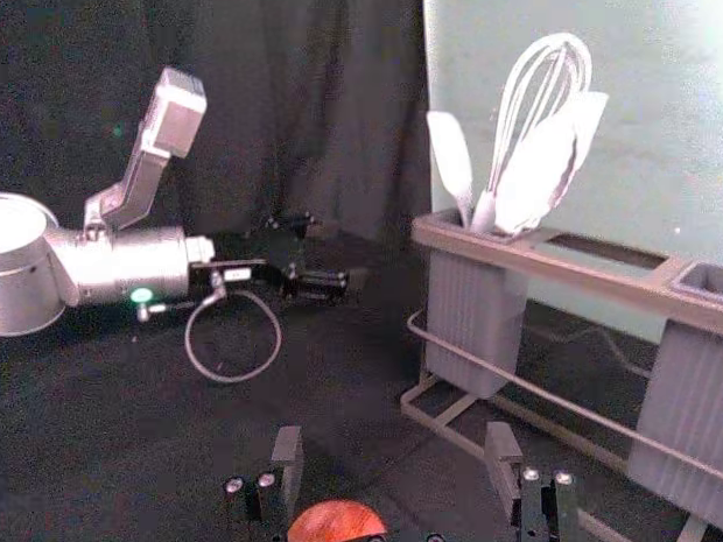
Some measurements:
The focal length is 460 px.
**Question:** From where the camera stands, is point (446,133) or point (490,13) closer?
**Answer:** Point (446,133)

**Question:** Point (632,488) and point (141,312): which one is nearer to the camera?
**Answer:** Point (632,488)

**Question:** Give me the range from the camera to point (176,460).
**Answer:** Approximately 33.3 cm

